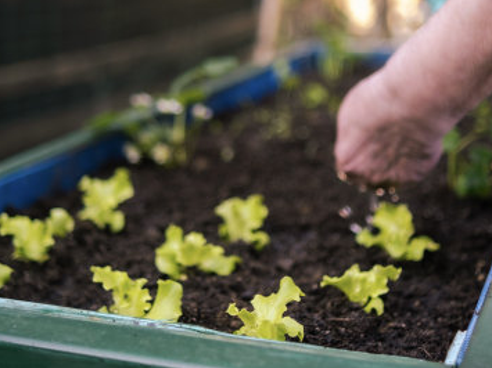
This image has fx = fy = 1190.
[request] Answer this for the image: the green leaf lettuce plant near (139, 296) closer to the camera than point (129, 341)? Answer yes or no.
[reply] no
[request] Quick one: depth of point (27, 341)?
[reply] 102cm
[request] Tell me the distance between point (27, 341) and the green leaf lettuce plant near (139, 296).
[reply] 21cm
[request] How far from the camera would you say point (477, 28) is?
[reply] 108cm
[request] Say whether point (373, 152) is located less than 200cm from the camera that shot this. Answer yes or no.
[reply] yes
